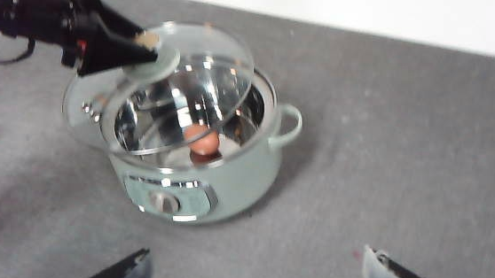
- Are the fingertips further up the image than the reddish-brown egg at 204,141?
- No.
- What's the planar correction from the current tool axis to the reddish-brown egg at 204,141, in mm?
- Move 82 mm left and 72 mm down.
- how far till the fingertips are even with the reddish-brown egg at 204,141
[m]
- It's 0.409 m.
